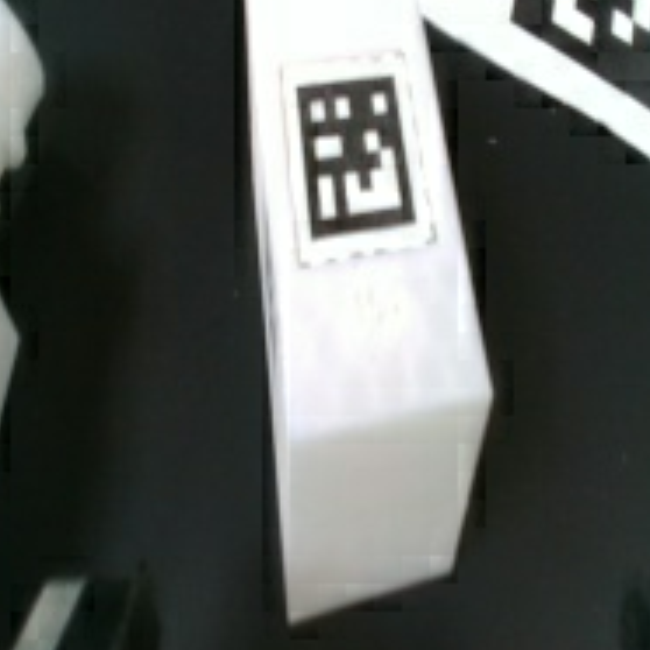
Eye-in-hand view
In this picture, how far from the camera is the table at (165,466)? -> approximately 4.7 inches
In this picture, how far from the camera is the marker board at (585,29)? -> approximately 6.4 inches
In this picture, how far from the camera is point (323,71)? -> approximately 4.2 inches
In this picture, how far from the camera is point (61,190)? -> approximately 5.3 inches
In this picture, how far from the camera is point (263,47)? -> approximately 4.2 inches
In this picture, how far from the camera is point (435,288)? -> approximately 3.8 inches
